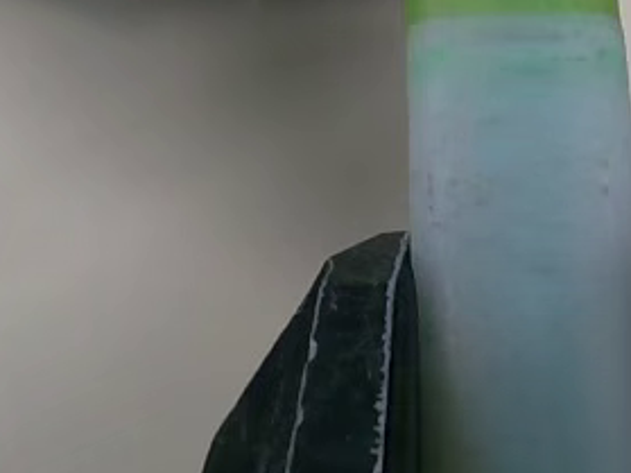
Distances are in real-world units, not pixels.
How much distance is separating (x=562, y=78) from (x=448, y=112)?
1.2 centimetres

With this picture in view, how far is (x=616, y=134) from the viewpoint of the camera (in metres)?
0.089

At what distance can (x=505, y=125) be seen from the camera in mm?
88

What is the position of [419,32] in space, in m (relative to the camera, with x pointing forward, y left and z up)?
(0.096, -0.011, 0.022)

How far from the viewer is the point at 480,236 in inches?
3.34

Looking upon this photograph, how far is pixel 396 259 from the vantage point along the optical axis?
8.6 cm

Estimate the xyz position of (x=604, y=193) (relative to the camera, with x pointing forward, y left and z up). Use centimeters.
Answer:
(8.6, -2.9, 0.4)

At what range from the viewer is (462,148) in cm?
8.8

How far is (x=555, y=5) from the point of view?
0.092 metres

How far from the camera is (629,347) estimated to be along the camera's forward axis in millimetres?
82

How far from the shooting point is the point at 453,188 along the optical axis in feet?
0.287

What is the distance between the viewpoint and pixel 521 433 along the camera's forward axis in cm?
8.0

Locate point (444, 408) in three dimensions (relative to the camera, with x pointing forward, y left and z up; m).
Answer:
(0.082, -0.012, -0.016)
